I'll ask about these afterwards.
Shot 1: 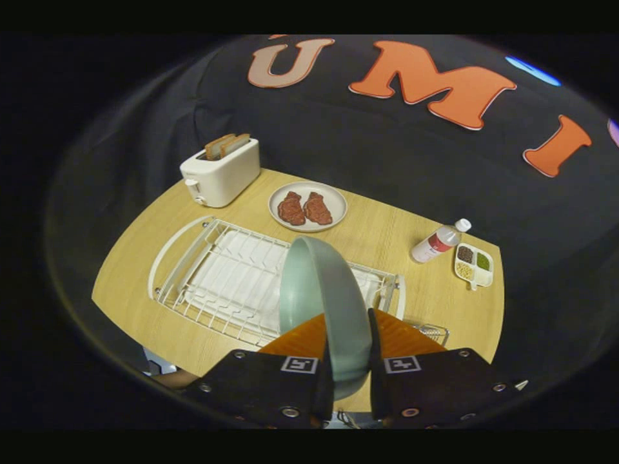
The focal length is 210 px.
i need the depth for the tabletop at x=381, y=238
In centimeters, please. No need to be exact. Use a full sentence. The tabletop at x=381, y=238 has a depth from the camera of 50 centimeters.
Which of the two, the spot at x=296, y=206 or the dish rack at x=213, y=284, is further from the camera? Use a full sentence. In this photo, of the spot at x=296, y=206 and the dish rack at x=213, y=284, the more distant one is the spot at x=296, y=206.
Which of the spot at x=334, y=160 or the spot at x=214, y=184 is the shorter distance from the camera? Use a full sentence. Measured from the camera, the closer of the spot at x=334, y=160 and the spot at x=214, y=184 is the spot at x=214, y=184.
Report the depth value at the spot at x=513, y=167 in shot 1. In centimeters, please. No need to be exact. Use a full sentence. The spot at x=513, y=167 in shot 1 has a depth from the camera of 35 centimeters.
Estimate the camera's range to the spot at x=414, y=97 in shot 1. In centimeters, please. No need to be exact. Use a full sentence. The distance between the lens and the spot at x=414, y=97 in shot 1 is 35 centimeters.
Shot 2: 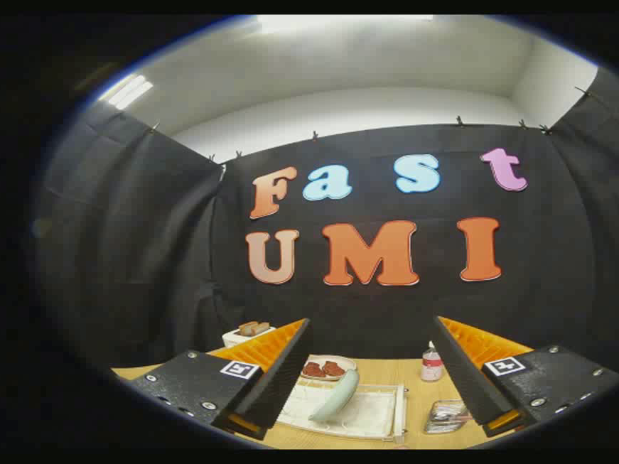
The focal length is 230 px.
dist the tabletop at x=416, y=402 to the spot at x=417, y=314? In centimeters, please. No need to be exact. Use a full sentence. The real-world distance between the tabletop at x=416, y=402 and the spot at x=417, y=314 is approximately 39 centimeters.
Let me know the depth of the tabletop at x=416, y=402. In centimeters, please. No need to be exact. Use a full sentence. Seen from the camera, the tabletop at x=416, y=402 lies at a depth of 39 centimeters.
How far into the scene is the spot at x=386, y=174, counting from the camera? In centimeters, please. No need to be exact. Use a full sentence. Along the camera's viewing axis, the spot at x=386, y=174 is 91 centimeters out.
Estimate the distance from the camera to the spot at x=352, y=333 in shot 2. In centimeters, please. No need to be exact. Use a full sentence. The distance between the lens and the spot at x=352, y=333 in shot 2 is 80 centimeters.
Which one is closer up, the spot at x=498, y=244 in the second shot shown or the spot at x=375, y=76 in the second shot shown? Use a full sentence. Of the spot at x=498, y=244 in the second shot shown and the spot at x=375, y=76 in the second shot shown, nearest the camera position is the spot at x=498, y=244 in the second shot shown.
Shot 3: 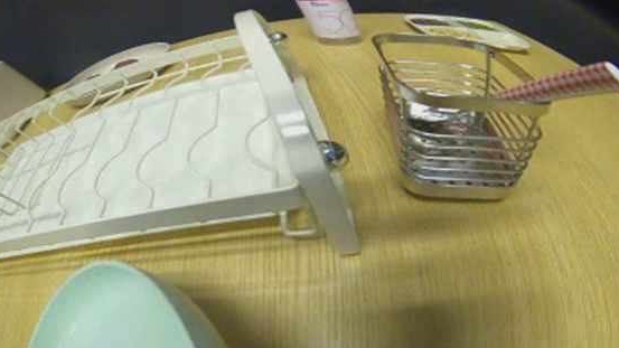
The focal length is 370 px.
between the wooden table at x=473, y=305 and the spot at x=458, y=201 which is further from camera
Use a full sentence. Out of the wooden table at x=473, y=305 and the spot at x=458, y=201, the one further from the camera is the spot at x=458, y=201.
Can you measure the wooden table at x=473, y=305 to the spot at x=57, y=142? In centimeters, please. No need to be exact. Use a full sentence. The 3D distance between the wooden table at x=473, y=305 and the spot at x=57, y=142 comes to 45 centimeters.
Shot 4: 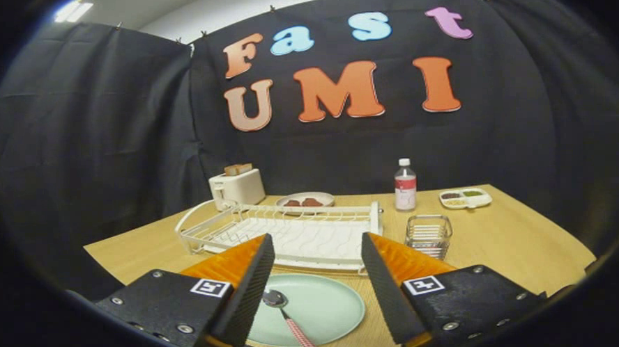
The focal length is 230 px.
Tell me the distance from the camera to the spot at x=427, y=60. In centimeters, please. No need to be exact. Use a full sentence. Relative to the camera, the spot at x=427, y=60 sits at a depth of 73 centimeters.
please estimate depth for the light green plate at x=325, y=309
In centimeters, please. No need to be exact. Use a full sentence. Along the camera's viewing axis, the light green plate at x=325, y=309 is 27 centimeters out.
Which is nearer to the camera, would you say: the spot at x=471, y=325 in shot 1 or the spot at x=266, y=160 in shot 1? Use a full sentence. Between the spot at x=471, y=325 in shot 1 and the spot at x=266, y=160 in shot 1, the one closer to the camera is the spot at x=471, y=325 in shot 1.
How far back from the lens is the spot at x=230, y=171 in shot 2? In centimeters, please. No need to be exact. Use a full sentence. The distance between the lens and the spot at x=230, y=171 in shot 2 is 139 centimeters.
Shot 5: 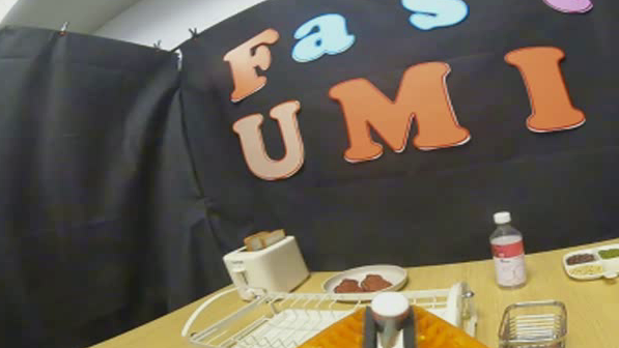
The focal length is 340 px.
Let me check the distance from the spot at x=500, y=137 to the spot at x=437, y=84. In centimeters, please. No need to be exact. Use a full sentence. The distance of the spot at x=500, y=137 from the spot at x=437, y=84 is about 24 centimeters.
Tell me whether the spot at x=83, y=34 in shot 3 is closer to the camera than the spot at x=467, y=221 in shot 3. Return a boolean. False
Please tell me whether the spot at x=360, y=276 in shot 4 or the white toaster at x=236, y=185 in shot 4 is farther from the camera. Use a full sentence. For the spot at x=360, y=276 in shot 4 versus the white toaster at x=236, y=185 in shot 4, the deeper object is the white toaster at x=236, y=185 in shot 4.
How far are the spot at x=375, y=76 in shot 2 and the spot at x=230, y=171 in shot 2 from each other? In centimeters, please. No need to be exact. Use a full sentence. The estimated distance from the spot at x=230, y=171 in shot 2 to the spot at x=375, y=76 in shot 2 is 138 centimeters.
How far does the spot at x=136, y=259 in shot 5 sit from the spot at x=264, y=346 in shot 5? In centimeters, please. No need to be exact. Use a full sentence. The Euclidean distance from the spot at x=264, y=346 in shot 5 to the spot at x=136, y=259 in shot 5 measures 80 centimeters.
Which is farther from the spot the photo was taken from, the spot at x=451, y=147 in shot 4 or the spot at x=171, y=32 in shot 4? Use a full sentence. Of the two, the spot at x=451, y=147 in shot 4 and the spot at x=171, y=32 in shot 4, the farther is the spot at x=171, y=32 in shot 4.
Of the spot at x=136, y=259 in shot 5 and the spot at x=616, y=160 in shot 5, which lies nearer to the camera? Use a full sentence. Of the two, the spot at x=136, y=259 in shot 5 and the spot at x=616, y=160 in shot 5, the one nearest the camera is the spot at x=616, y=160 in shot 5.
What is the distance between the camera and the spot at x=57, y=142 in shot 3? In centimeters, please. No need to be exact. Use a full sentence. Relative to the camera, the spot at x=57, y=142 in shot 3 sits at a depth of 37 centimeters.
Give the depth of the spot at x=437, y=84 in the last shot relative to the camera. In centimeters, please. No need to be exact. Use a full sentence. The spot at x=437, y=84 in the last shot appears at a camera distance of 85 centimeters.
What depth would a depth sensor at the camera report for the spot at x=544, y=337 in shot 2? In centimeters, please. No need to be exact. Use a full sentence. By my estimate, the spot at x=544, y=337 in shot 2 is 43 centimeters from the camera.
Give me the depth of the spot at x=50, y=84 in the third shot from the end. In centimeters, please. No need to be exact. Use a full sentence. Measured from the camera, the spot at x=50, y=84 in the third shot from the end is 59 centimeters away.
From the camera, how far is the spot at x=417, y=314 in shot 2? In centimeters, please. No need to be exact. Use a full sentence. Measured from the camera, the spot at x=417, y=314 in shot 2 is 71 centimeters away.
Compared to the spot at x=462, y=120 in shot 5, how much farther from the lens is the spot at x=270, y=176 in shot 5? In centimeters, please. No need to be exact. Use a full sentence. The additional distance from the camera to the spot at x=270, y=176 in shot 5, beyond the spot at x=462, y=120 in shot 5, is 36 centimeters.
